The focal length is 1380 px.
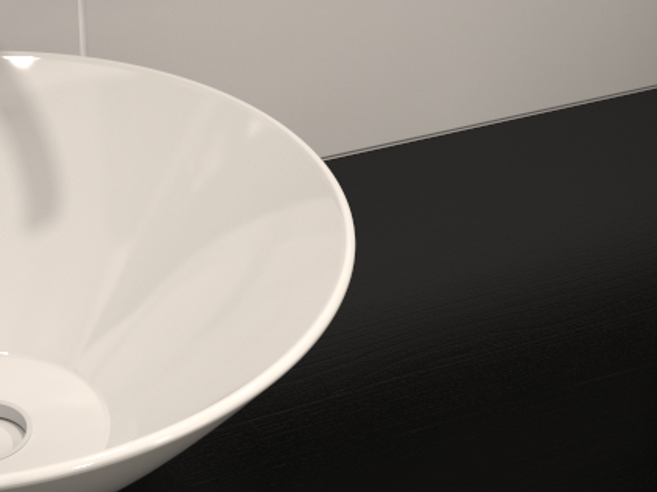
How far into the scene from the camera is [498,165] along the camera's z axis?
1515 mm

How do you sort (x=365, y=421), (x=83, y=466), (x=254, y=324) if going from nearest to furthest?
(x=83, y=466) < (x=254, y=324) < (x=365, y=421)

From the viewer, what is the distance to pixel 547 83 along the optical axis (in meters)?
1.61

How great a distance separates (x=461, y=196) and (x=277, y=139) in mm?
399

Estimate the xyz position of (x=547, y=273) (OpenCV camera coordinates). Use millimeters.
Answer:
(211, 27, 1339)

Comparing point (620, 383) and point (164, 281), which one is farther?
point (620, 383)

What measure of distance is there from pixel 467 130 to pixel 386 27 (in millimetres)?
185

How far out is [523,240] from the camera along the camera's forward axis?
1.39 m

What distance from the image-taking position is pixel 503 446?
1120 mm

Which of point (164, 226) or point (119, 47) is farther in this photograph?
point (119, 47)

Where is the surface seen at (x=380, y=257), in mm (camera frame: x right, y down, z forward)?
(51, 12, 1348)

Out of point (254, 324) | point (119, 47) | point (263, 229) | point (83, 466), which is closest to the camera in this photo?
point (83, 466)

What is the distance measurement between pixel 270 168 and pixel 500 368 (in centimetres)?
28

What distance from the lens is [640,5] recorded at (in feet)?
5.33

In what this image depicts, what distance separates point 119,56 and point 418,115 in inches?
14.7

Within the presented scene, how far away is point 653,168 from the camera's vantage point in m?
1.53

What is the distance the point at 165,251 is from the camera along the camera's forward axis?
1.13m

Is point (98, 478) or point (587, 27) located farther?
point (587, 27)

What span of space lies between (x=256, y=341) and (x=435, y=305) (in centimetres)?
35

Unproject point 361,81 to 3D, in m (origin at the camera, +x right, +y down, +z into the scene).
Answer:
(0.04, -0.17, 1.48)

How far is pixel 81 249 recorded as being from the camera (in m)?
1.16

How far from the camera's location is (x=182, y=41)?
1348mm

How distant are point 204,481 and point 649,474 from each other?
0.35 m
